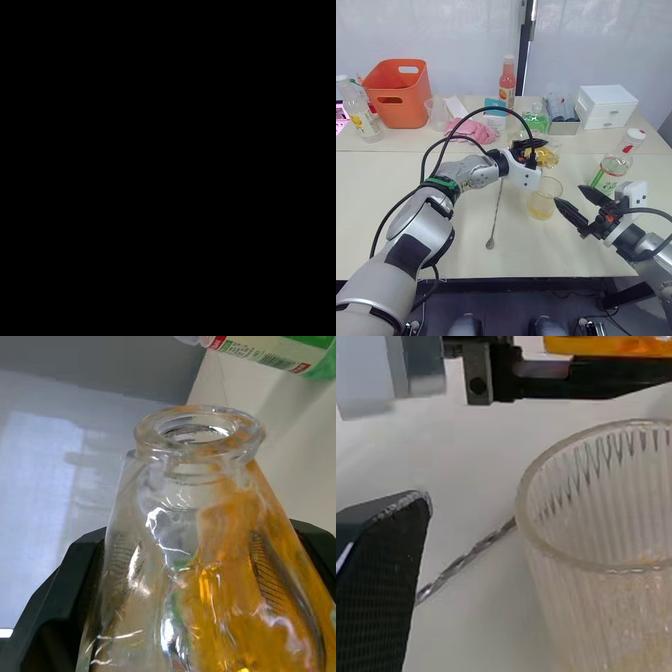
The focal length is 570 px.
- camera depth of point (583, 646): 0.17 m
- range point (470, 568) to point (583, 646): 0.12 m
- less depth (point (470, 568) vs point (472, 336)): point (472, 336)
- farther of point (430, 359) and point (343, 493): point (343, 493)
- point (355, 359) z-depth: 0.16 m
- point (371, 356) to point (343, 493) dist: 0.22 m
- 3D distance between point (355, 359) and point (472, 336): 0.04 m
